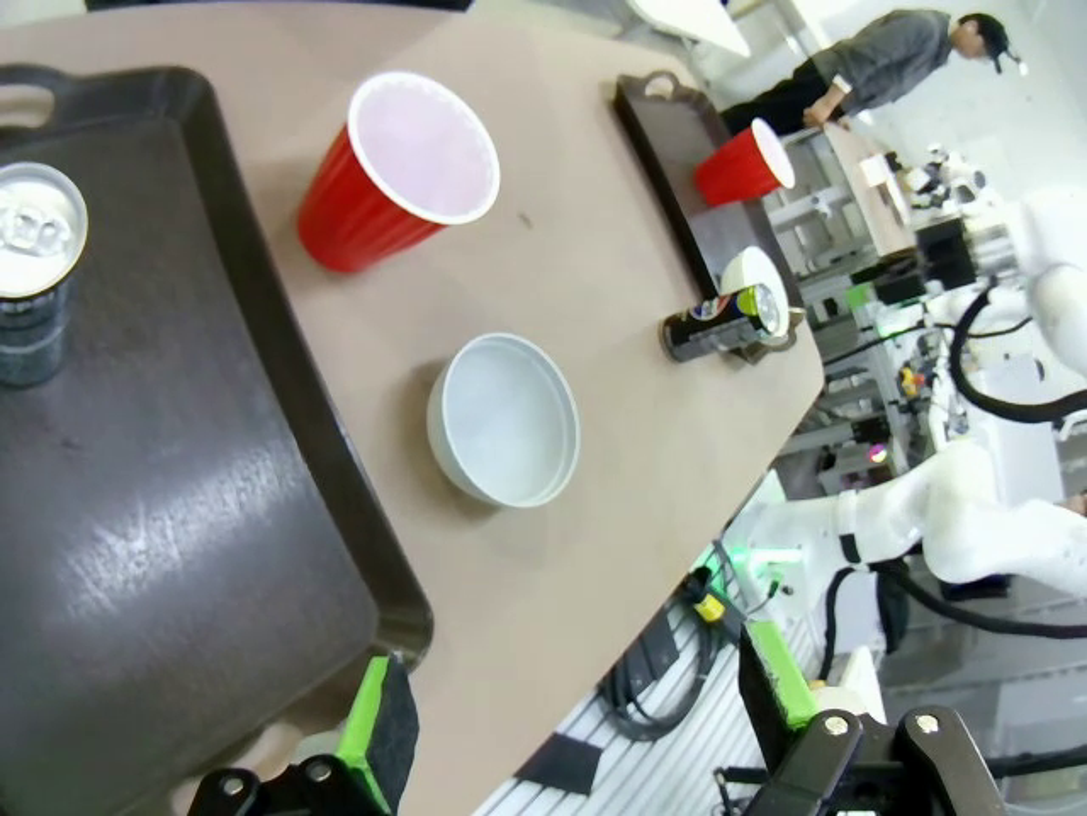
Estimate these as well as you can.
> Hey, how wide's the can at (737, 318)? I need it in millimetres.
53
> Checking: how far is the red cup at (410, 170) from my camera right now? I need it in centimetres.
34.8
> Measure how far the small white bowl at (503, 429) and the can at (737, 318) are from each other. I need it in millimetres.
261
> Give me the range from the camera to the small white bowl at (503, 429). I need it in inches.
16.8
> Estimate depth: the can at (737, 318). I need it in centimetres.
54.4
